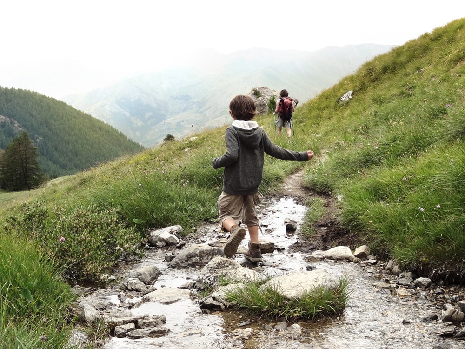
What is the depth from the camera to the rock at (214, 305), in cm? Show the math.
Edges: (200, 302), (225, 308)
Physical span across the view ≈ 27.2 cm
Span in the image = √((225 − 200)² + (308 − 302)²) = 26 px
Focal length ≈ 340 px
Distance = focal length × physical span / span in the image = 340 × 27.2 / 26 = 355.7 cm
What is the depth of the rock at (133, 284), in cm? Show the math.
Edges: (118, 284), (147, 290)
Physical span across the view ≈ 38.4 cm
Span in the image = √((147 − 118)² + (290 − 284)²) = 30 px
Distance = focal length × physical span / span in the image = 340 × 38.4 / 30 = 435.2 cm
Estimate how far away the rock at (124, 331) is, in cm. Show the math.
Edges: (113, 333), (135, 328)
Physical span across the view ≈ 21.1 cm
Span in the image = √((135 − 113)² + (333 − 328)²) = 23 px
Distance = focal length × physical span / span in the image = 340 × 21.1 / 23 = 311.9 cm
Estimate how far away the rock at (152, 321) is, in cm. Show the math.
Edges: (136, 323), (166, 319)
Physical span across the view ≈ 29.7 cm
Span in the image = √((166 − 136)² + (323 − 319)²) = 30 px
Distance = focal length × physical span / span in the image = 340 × 29.7 / 30 = 336.6 cm
